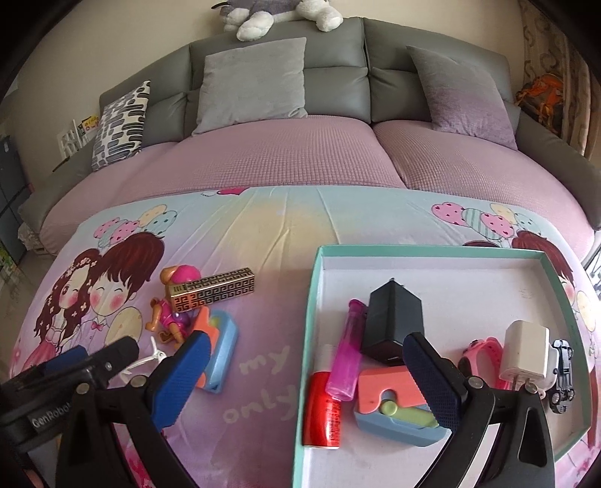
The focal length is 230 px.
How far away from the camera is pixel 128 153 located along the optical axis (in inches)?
27.75

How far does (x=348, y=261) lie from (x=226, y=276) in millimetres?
113

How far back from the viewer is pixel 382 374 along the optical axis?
0.13 m

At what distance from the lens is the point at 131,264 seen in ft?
0.82

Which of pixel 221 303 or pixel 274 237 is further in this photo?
pixel 274 237

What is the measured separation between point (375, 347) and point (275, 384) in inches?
3.20

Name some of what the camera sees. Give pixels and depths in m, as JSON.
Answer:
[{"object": "teal box", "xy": [425, 250], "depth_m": 0.196}]

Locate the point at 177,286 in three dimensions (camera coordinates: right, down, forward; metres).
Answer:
(-0.108, 0.018, 0.175)

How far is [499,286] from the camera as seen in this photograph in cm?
18.4

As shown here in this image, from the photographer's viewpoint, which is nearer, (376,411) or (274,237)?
(376,411)

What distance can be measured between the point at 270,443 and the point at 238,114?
32.10 inches

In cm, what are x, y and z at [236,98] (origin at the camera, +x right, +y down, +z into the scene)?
(-22.6, -54.8, 59.3)

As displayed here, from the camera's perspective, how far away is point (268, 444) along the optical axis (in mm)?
127

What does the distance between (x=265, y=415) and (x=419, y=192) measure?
0.35 meters

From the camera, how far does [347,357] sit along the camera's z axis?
14.2cm

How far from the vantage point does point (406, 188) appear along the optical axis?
39.6 centimetres

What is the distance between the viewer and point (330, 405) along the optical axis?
12.3 centimetres

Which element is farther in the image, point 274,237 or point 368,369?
point 274,237
